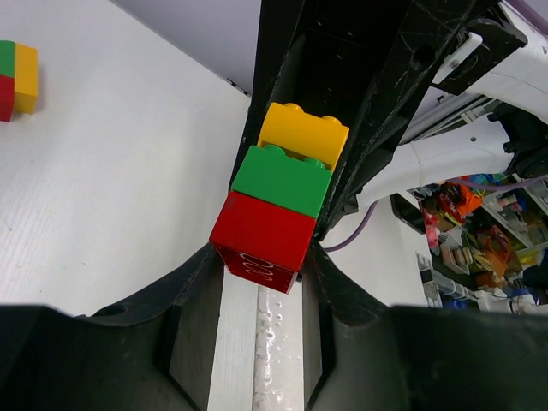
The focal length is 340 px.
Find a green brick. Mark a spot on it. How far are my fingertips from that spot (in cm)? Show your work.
Where the fingertips would meet: at (258, 248), depth ~ 14.9 cm
Green brick: at (282, 181), depth ~ 11.5 cm
Forward = object depth - fingertip depth = 11.5 - 14.9 = -3.4 cm
Right of the fingertips ~ 0.9 cm
Down from the fingertips ~ -2.7 cm
Distance = sqrt(forward**2 + right**2 + down**2) = sqrt((-3.4)**2 + 0.9**2 + (-2.7)**2) = 4.4 cm
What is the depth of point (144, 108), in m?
0.459
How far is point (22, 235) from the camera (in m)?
0.303
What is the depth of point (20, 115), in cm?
34.5
